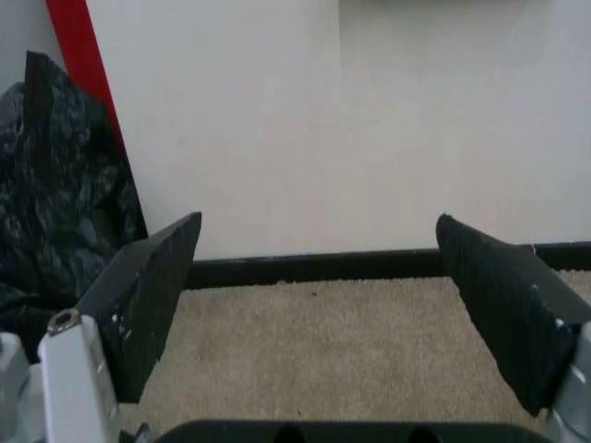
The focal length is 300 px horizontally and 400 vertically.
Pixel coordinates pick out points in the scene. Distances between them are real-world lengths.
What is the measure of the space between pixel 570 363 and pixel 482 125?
0.524 metres

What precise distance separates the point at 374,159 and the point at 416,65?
12.9cm

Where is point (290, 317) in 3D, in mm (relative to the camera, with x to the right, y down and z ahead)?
(-3, 133, 568)

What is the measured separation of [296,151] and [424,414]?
0.365 meters

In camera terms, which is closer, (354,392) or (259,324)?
(354,392)

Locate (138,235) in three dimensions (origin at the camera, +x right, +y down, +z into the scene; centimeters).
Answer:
(-30.3, 1.7, 59.1)

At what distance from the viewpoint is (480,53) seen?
46.1 cm

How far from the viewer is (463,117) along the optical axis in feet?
1.639

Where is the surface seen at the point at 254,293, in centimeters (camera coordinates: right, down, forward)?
(-7.8, 10.6, 61.9)

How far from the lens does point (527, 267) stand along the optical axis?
0.087 meters

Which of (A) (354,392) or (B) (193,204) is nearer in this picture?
(A) (354,392)

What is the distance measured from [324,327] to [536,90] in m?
0.459

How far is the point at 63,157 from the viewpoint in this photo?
20.57 inches

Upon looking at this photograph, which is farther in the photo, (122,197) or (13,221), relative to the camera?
(122,197)

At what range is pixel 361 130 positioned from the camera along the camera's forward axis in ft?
1.679

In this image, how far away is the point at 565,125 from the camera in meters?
0.502

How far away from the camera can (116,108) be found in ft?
1.647

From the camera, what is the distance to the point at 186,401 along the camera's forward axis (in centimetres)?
46.7

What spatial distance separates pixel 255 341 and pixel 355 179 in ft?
0.934

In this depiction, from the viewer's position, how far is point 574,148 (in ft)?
1.694

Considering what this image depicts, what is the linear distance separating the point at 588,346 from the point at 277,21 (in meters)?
0.463
